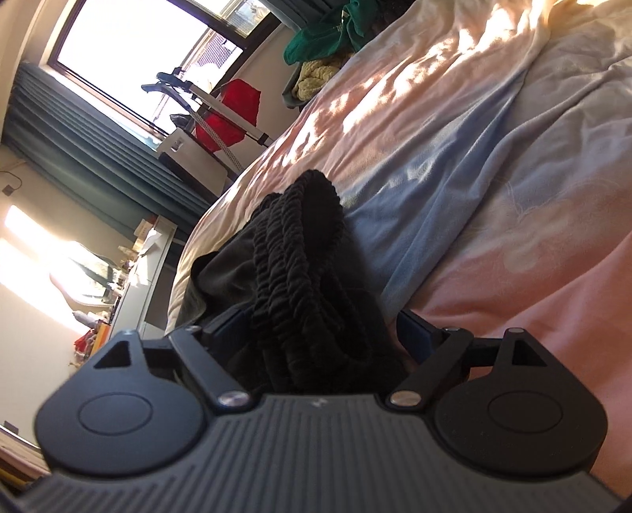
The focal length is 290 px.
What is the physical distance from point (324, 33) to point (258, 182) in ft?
3.704

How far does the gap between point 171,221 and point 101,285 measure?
68.6 centimetres

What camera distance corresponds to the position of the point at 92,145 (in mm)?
1483

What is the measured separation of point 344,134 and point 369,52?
237 millimetres

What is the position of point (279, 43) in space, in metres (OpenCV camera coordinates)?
(-0.246, -1.183, 1.425)

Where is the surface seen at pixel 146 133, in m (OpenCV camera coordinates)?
(-1.176, -0.748, 1.624)

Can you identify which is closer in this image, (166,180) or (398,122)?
(398,122)

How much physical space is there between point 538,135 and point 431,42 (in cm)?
33.7

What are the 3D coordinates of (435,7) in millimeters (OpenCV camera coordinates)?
(226, -476, 410)

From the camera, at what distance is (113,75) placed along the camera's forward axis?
4.736 ft

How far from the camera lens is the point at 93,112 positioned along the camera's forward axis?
1.343 m

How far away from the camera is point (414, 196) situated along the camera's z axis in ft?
0.854

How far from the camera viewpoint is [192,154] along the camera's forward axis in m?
1.169

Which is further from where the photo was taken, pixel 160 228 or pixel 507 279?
pixel 160 228

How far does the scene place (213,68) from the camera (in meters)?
1.580

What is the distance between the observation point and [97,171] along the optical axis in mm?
1611

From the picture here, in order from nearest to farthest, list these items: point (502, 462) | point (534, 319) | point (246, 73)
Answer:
point (502, 462) < point (534, 319) < point (246, 73)

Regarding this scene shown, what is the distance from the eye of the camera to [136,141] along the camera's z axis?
1546 mm

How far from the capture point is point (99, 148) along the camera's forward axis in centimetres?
150.9

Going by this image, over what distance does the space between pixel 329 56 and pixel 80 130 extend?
5.586ft

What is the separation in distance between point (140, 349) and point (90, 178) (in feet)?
7.672

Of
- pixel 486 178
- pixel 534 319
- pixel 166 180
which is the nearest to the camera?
pixel 534 319

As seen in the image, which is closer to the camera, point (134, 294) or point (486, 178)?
point (486, 178)
